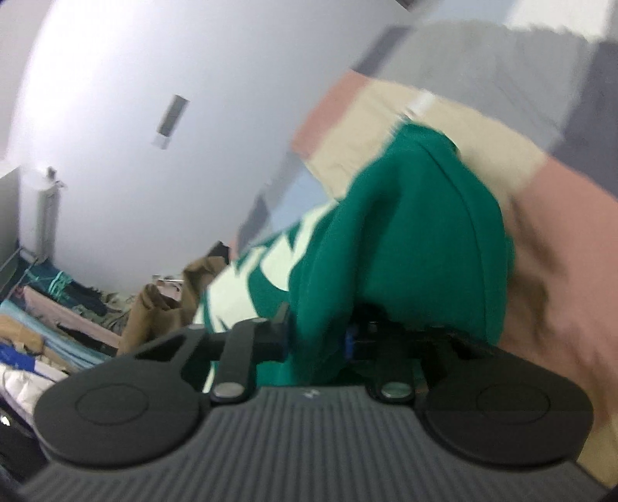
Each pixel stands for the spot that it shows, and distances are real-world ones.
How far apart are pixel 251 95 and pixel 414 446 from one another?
1.712 m

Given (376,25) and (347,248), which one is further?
(376,25)

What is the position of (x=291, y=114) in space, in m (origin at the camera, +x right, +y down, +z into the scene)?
(-0.121, -0.738, 1.559)

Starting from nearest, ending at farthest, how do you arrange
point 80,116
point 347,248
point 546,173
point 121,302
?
1. point 347,248
2. point 546,173
3. point 80,116
4. point 121,302

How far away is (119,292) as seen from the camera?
2.011 metres

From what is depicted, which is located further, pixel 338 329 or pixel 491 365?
pixel 338 329

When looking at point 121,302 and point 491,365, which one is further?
point 121,302

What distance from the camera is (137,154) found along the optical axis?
1507mm

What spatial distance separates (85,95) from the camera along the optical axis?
4.005 ft

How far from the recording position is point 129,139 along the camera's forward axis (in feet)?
4.756

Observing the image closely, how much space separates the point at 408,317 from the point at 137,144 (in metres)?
1.881

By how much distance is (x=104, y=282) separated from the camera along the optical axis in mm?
1938

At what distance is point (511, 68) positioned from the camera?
202 millimetres

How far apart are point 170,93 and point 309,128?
4.090ft

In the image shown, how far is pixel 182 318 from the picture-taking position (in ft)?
2.167

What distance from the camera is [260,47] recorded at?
1.330 meters

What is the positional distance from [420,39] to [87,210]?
2.198m

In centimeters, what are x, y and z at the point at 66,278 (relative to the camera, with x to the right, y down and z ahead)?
(-186.2, 28.0, 157.3)

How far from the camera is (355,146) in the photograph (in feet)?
1.461

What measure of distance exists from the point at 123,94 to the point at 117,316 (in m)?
1.558

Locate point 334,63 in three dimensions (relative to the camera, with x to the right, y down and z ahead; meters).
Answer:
(0.129, -1.024, 1.432)

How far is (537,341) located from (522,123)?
0.598 feet

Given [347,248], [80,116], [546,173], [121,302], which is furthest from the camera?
[121,302]
